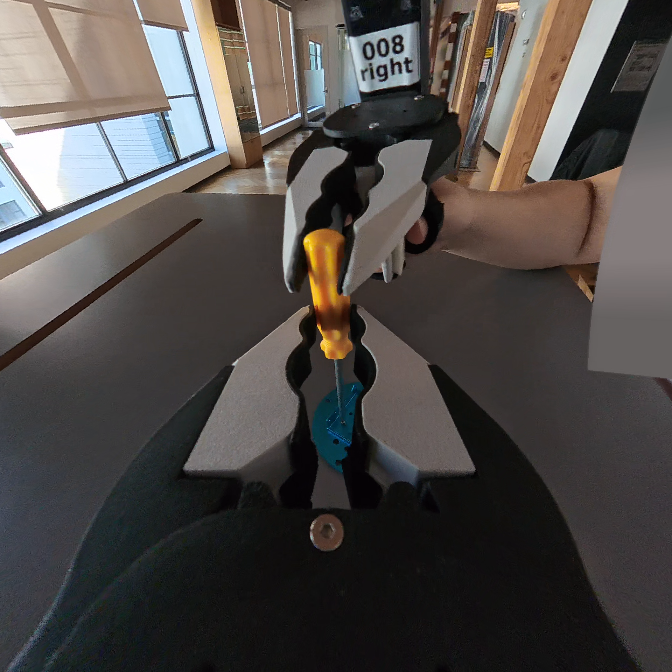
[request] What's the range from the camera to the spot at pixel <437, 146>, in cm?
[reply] It's roughly 14.1 centimeters from the lens.
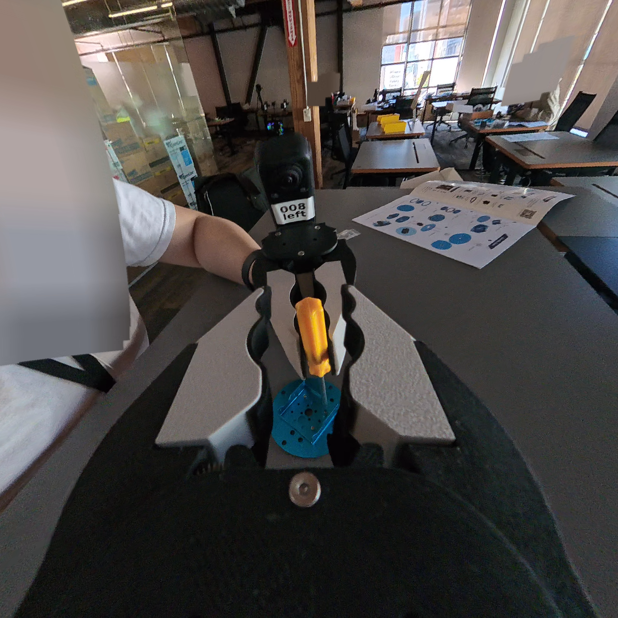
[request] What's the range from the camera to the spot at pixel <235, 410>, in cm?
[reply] It's roughly 6.9 centimeters from the lens.
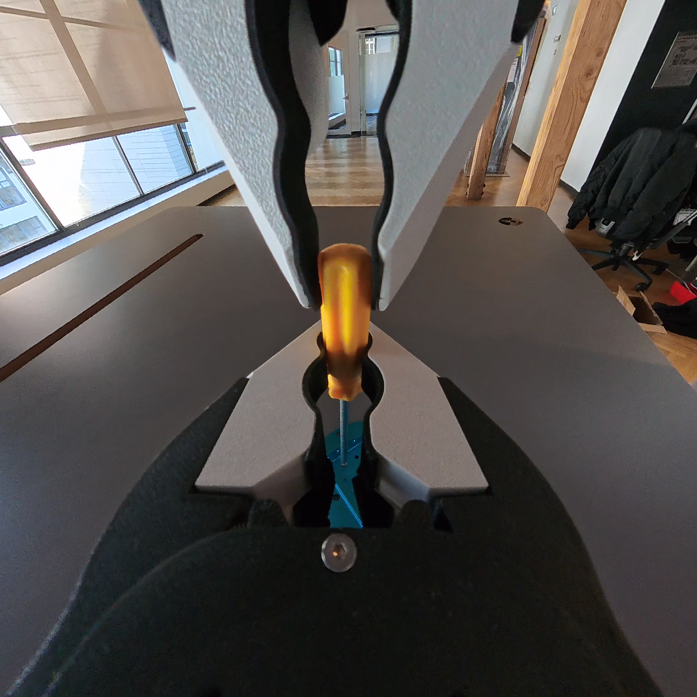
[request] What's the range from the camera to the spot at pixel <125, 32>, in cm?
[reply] It's roughly 333.2 centimeters from the lens.
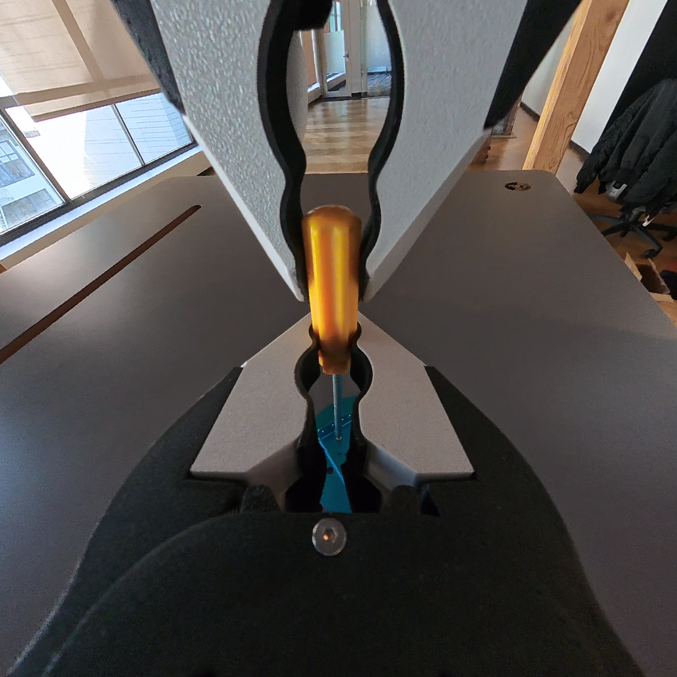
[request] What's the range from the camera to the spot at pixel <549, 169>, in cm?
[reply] It's roughly 199.6 centimeters from the lens.
